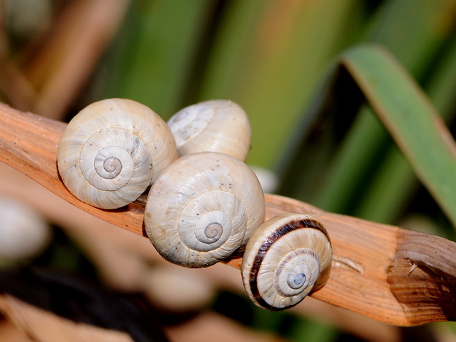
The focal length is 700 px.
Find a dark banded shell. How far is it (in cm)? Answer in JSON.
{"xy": [286, 260], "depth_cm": 8.5}
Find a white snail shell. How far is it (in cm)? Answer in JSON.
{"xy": [114, 152], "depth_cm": 8.4}
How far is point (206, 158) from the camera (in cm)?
8.6
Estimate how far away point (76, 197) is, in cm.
8.4
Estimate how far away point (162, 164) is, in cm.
8.8
